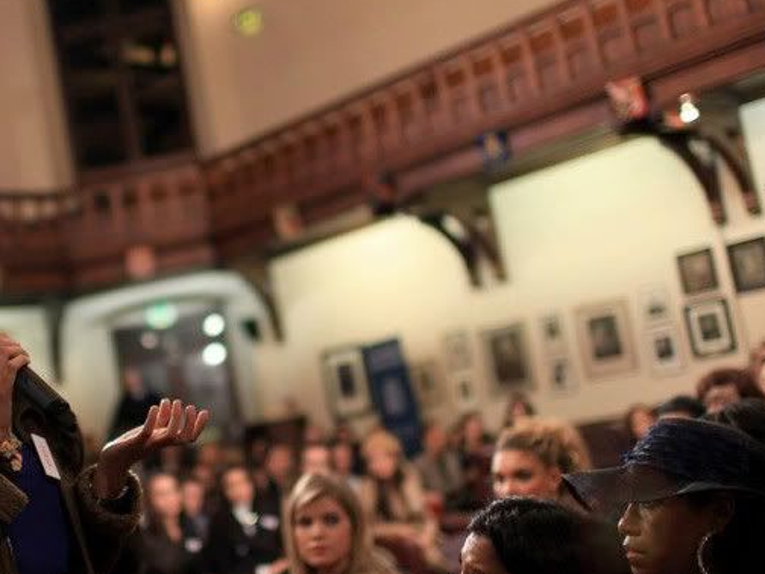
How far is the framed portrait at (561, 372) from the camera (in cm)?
1112.9
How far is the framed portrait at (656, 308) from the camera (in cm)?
1035.9
